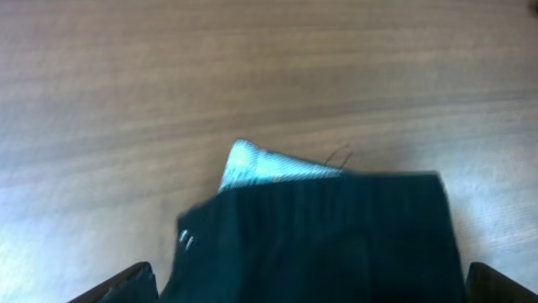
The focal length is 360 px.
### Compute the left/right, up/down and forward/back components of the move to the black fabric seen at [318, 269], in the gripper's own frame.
0.4 centimetres right; 14.0 centimetres down; 15.0 centimetres forward

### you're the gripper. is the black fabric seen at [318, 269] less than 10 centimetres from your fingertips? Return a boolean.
False

